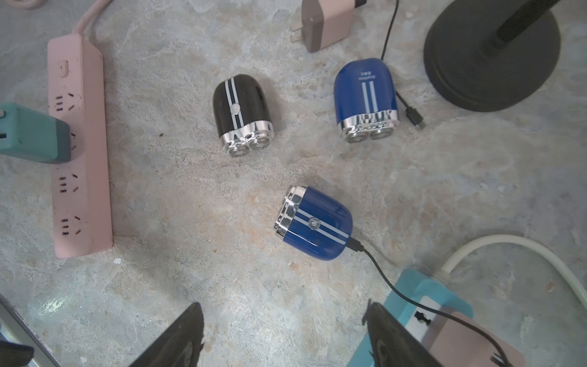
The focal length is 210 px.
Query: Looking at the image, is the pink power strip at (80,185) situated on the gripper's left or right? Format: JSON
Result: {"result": "left"}
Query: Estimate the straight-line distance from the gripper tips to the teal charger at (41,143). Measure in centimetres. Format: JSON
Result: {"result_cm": 27.2}
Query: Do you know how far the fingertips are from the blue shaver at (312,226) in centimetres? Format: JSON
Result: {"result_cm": 9.8}
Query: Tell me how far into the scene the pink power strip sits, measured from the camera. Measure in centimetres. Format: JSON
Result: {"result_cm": 21.8}
